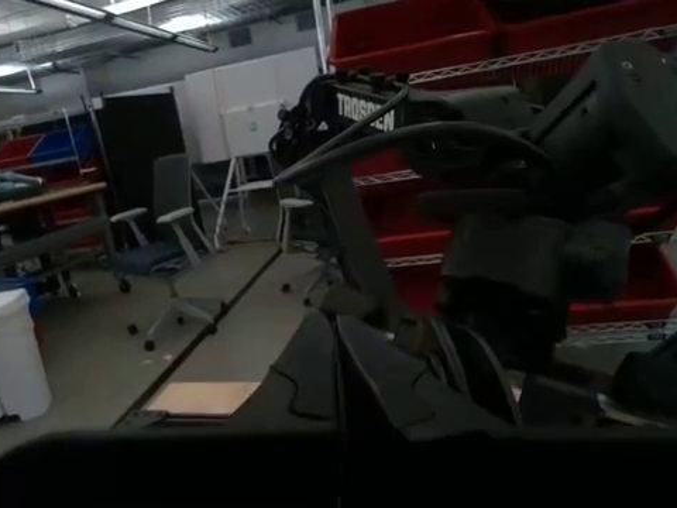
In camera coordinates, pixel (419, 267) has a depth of 1.7 m.
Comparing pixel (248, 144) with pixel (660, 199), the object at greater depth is pixel (248, 144).
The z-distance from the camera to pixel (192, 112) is 4.7 m.
